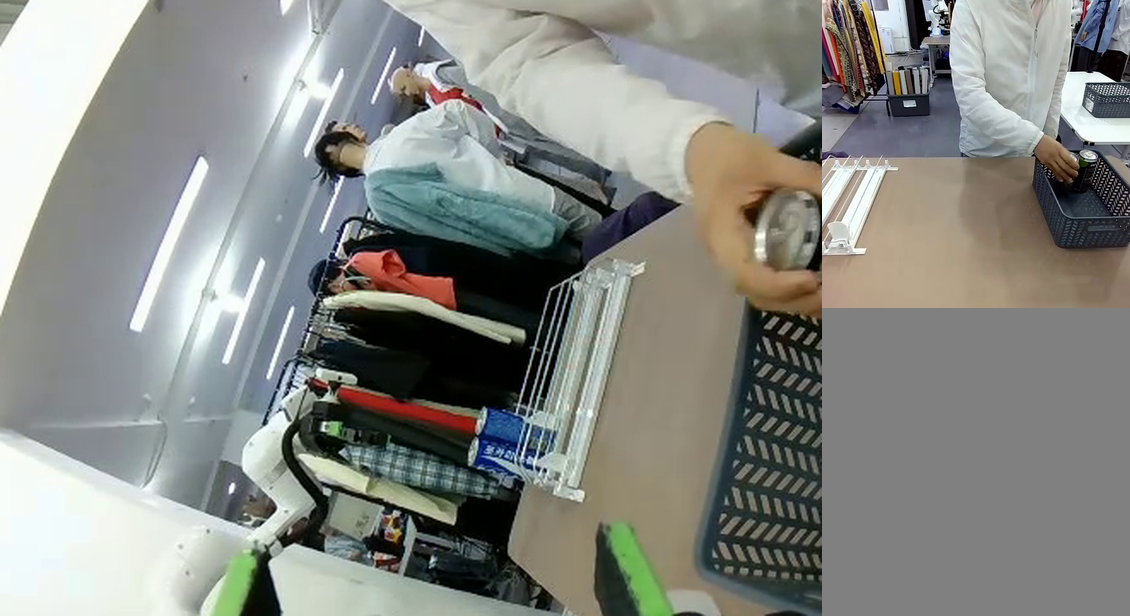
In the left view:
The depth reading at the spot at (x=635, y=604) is 10.4cm.
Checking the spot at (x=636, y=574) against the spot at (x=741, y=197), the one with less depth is the spot at (x=636, y=574).
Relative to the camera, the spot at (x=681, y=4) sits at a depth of 44.5cm.
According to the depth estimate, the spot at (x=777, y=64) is 46.8cm from the camera.
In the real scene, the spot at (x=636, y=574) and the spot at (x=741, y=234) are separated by 28.5cm, point to point.
